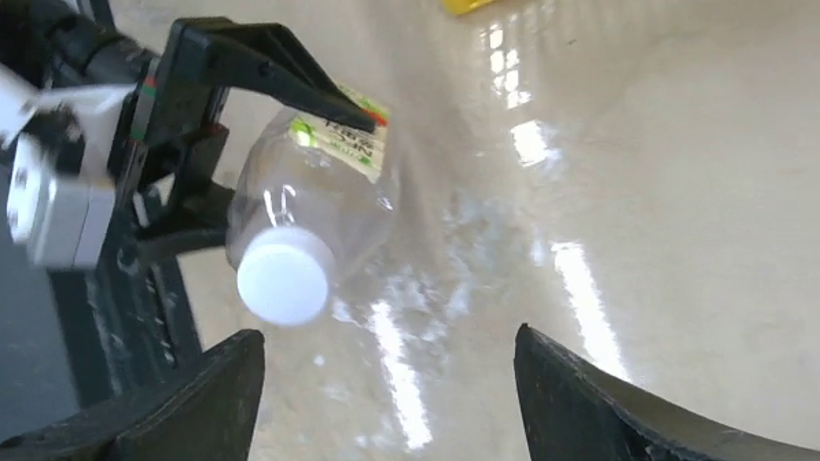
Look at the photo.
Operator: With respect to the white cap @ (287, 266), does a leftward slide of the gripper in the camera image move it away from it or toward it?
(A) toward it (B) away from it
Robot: (A)
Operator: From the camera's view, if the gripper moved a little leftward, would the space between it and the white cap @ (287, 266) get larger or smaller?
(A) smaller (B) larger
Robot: (A)
